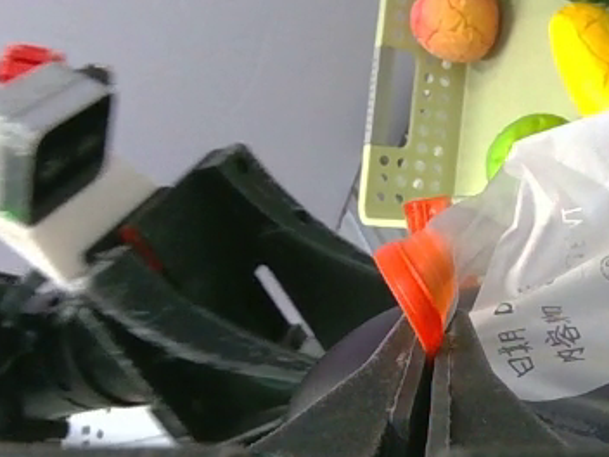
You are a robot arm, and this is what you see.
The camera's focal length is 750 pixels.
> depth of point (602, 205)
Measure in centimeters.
16.0
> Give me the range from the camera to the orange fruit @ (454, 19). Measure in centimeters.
55.7
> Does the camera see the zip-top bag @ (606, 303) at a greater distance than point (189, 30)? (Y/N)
N
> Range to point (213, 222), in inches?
12.3
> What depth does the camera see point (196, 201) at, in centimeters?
31.0
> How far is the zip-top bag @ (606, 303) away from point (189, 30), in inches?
22.8
